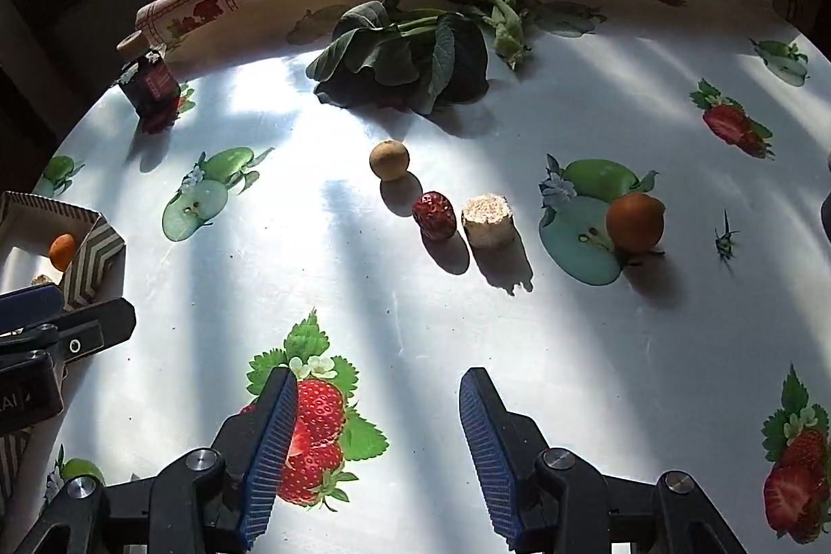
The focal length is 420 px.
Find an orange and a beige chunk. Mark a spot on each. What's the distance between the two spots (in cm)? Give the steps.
Orange: at (63, 248), depth: about 27.1 cm
Beige chunk: at (488, 214), depth: about 20.3 cm
Difference in the image plane: about 30.6 cm
Depth difference = 27.1 - 20.3 = 6.8 cm
Total distance = sqrt(difference in the image plane^2 + depth difference^2) = sqrt(30.6^2 + 6.8^2) = 31.3 cm
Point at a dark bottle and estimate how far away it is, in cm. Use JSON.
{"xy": [147, 82], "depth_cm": 36.4}
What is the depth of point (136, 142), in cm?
37.4
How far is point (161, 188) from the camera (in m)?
0.315
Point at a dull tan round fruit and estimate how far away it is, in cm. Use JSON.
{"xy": [635, 217], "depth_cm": 17.5}
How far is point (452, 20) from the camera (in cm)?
27.5
